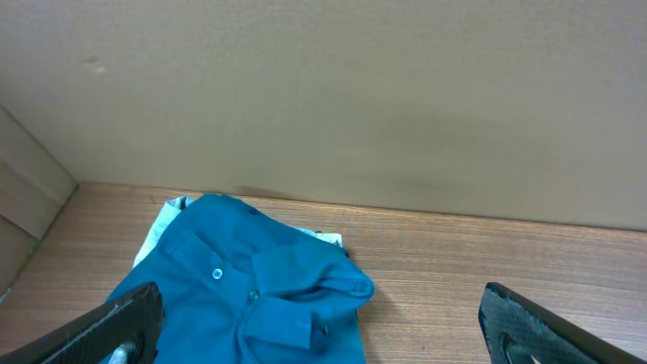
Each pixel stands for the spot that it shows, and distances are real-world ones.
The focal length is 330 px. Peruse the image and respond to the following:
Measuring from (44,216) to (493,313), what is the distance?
660mm

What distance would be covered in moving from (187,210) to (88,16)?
0.223 m

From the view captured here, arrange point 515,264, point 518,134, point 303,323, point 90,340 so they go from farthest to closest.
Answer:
point 515,264 > point 518,134 > point 303,323 > point 90,340

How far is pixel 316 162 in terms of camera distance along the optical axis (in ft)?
1.497

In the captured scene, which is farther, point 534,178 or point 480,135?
point 534,178

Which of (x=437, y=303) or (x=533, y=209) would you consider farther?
(x=533, y=209)

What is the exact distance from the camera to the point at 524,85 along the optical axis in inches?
12.48

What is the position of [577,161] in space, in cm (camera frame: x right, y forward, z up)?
(31.1, 39.7, 2.6)

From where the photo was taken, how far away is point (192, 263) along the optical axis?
375mm

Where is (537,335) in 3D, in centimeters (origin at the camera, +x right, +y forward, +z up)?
(4.6, 7.1, -3.3)

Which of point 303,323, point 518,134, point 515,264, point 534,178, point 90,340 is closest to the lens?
point 90,340

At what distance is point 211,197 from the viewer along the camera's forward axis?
416 mm

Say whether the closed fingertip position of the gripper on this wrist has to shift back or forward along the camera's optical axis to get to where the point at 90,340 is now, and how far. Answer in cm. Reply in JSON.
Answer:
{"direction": "back", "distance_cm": 2.8}

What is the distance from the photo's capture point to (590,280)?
468 mm

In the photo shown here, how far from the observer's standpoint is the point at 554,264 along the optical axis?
48.2 centimetres

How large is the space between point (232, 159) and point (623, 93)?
0.454 metres

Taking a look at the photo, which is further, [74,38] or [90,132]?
[90,132]

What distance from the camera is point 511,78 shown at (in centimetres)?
31.2

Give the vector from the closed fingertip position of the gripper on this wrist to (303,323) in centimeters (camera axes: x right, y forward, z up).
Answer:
(-1.8, 22.3, -10.3)

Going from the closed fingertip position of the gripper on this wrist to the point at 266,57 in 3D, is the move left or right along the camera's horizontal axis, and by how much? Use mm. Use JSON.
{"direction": "left", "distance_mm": 56}

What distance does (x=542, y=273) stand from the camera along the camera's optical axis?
47.4 centimetres

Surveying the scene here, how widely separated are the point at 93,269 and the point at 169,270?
20.9 centimetres

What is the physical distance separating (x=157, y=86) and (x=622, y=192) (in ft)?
2.007

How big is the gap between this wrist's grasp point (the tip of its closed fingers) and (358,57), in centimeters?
26.8

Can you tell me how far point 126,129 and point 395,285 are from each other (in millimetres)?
430

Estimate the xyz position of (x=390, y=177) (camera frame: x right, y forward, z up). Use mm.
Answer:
(95, 466, 7)

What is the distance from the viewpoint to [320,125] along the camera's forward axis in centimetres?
39.6
